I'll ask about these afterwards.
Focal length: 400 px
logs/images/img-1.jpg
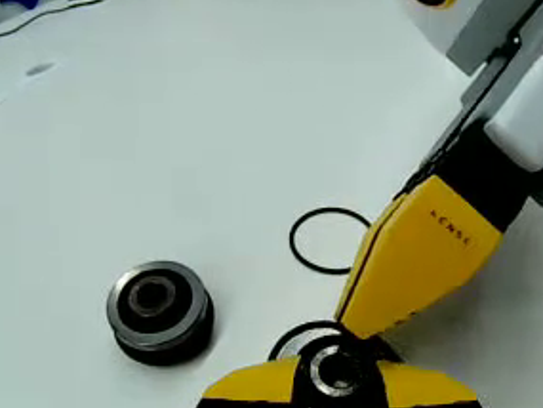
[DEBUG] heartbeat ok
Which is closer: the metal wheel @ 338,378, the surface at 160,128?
the metal wheel @ 338,378
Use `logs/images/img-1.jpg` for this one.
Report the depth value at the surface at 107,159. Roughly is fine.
roughly 26 centimetres
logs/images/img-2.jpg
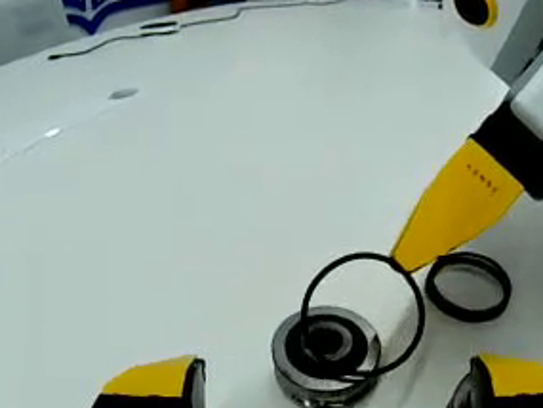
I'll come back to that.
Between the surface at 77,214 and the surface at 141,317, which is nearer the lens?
the surface at 141,317
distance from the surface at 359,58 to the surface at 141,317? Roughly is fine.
roughly 52 centimetres
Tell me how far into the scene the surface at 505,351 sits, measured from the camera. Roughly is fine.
roughly 15 centimetres
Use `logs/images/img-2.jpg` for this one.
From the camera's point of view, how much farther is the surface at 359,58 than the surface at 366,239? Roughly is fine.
roughly 35 centimetres
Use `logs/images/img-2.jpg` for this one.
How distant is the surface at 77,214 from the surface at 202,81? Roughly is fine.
roughly 30 centimetres
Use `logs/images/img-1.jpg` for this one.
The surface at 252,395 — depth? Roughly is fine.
roughly 9 centimetres
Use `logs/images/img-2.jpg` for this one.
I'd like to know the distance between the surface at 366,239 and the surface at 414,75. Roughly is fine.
roughly 36 centimetres
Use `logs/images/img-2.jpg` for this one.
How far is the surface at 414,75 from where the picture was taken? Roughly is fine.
roughly 50 centimetres
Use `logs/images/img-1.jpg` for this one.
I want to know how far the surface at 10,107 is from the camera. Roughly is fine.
roughly 35 centimetres
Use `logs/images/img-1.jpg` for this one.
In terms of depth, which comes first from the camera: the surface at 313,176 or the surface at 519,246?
the surface at 519,246
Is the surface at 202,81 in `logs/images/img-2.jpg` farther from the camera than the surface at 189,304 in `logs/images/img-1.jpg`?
yes
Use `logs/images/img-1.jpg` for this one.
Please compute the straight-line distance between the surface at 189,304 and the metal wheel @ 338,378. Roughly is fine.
roughly 6 centimetres
